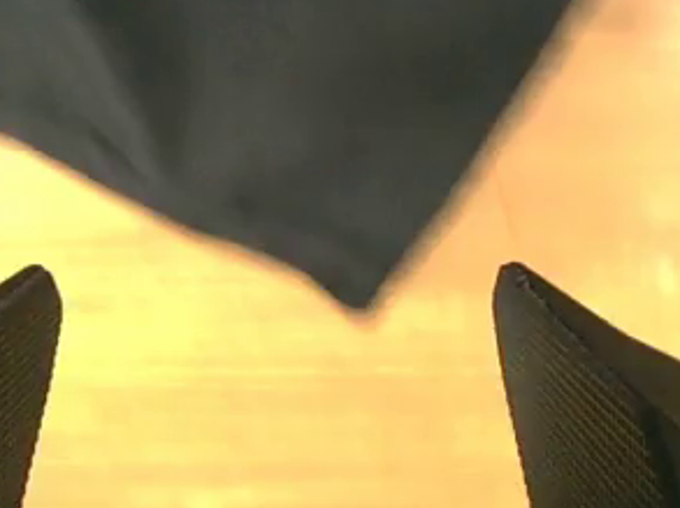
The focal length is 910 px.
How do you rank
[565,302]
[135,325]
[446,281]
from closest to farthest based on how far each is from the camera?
[565,302] → [446,281] → [135,325]

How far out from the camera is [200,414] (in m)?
0.295

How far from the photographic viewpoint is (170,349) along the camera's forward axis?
279 millimetres

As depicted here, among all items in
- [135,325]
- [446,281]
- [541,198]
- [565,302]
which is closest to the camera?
[565,302]

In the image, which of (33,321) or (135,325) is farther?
(135,325)

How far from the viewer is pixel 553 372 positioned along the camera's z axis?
0.379 feet

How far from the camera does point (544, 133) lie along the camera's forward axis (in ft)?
0.661

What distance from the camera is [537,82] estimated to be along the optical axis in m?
0.194

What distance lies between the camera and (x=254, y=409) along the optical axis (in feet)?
0.941

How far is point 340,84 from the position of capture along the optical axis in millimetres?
203

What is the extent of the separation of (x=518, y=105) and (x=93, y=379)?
17.1cm

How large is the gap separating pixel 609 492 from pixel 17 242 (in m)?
0.211

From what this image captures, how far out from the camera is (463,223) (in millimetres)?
222

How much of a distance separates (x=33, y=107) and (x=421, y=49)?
0.341 ft

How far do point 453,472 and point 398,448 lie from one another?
0.71 inches

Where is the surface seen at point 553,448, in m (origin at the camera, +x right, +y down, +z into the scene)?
(0.026, 0.024, 0.117)

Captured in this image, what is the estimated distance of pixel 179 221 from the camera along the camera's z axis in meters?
0.240

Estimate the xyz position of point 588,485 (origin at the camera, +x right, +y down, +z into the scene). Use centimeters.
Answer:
(2.7, 2.5, 10.2)

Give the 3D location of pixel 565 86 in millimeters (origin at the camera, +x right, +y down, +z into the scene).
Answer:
(48, -36, 193)

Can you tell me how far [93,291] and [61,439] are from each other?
8.0 centimetres

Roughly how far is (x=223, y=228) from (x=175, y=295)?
0.036 m

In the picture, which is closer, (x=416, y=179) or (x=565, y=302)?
(x=565, y=302)

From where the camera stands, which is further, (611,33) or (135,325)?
(135,325)
